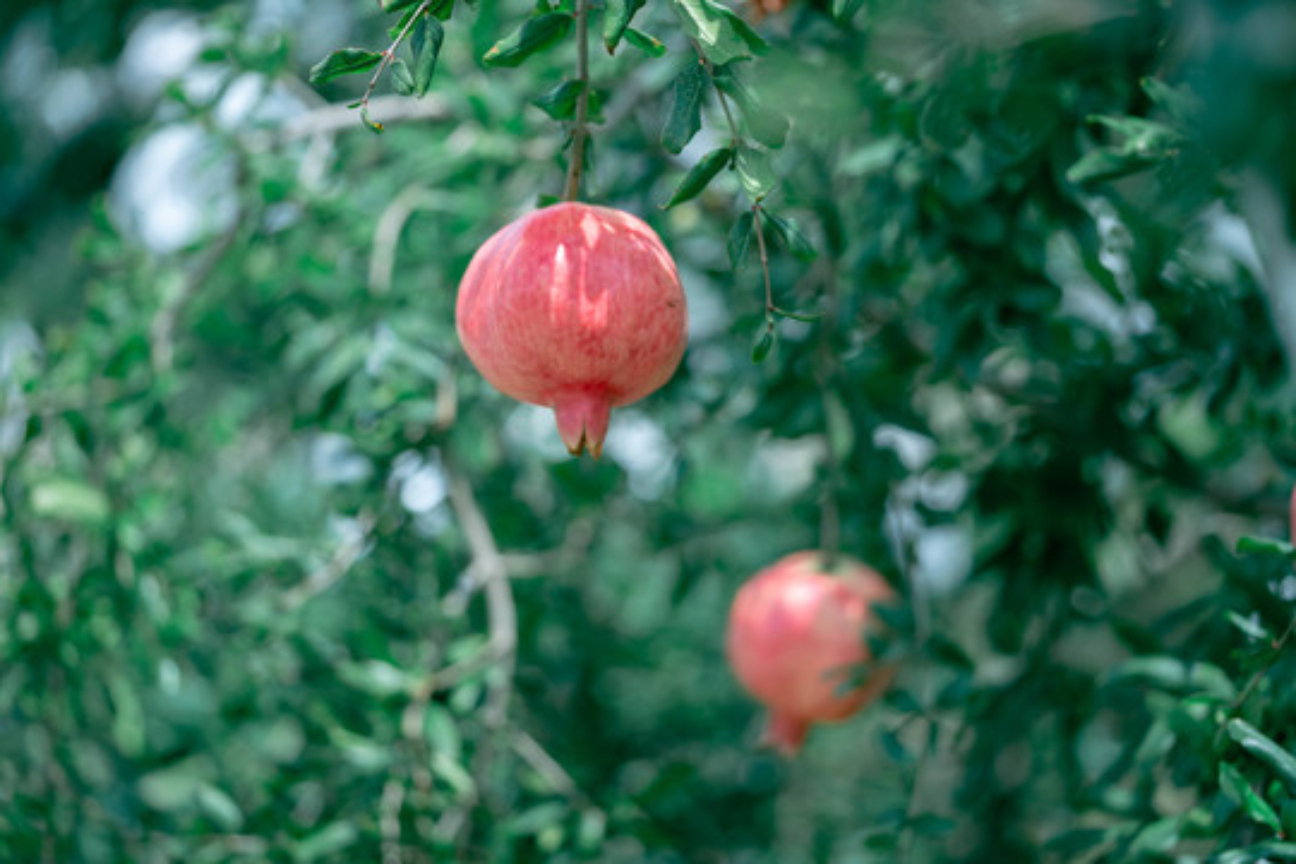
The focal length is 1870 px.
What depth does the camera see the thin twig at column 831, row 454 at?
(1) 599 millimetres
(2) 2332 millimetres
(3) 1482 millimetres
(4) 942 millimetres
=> 4
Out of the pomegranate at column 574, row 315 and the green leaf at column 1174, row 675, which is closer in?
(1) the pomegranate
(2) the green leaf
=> 1
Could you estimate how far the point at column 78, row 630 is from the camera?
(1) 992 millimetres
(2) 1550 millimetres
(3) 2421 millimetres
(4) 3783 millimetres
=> 1
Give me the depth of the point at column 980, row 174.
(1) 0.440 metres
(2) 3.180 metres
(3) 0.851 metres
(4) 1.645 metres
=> 3
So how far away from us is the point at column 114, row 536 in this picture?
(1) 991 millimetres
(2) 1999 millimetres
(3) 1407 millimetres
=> 1
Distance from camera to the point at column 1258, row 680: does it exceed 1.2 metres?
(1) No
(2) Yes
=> 1
